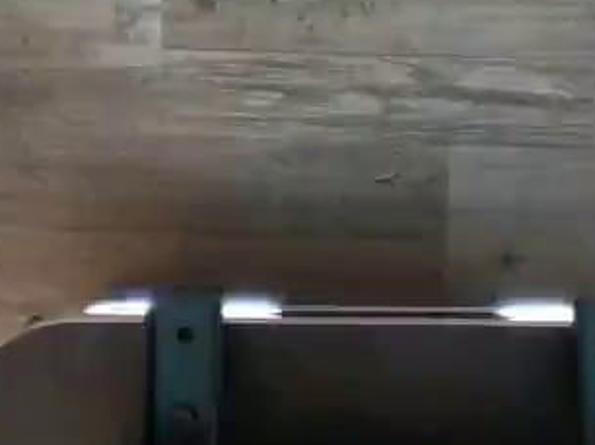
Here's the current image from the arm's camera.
Report the depth value at pixel column 242, row 436. Use a full sentence.
Pixel column 242, row 436 sits 27.0 inches from the camera.
Give the depth of pixel column 187, row 4 relative to the camera. Use a full sentence.
In this image, the depth of pixel column 187, row 4 is roughly 40.0 inches.
Pixel column 525, row 78 — depth? Use a full sentence.
Measured from the camera, pixel column 525, row 78 is 39.6 inches away.
What is the depth value of pixel column 440, row 263? Use a full sentence.
The photo places pixel column 440, row 263 at a depth of 40.2 inches.
Find the distance between pixel column 413, row 360 and the camera. Use a full sentence.
The scene depth at pixel column 413, row 360 is 26.9 inches.
Give the range difference of pixel column 504, row 0 relative to pixel column 426, row 424. Use a full sentence.
Along the optical axis, pixel column 504, row 0 is offset behind pixel column 426, row 424 by 12.6 inches.
What's the 3D distance pixel column 413, row 360 to pixel column 504, row 0? Use a full sentence.
A string stretched from pixel column 413, row 360 to pixel column 504, row 0 would measure 17.1 inches.
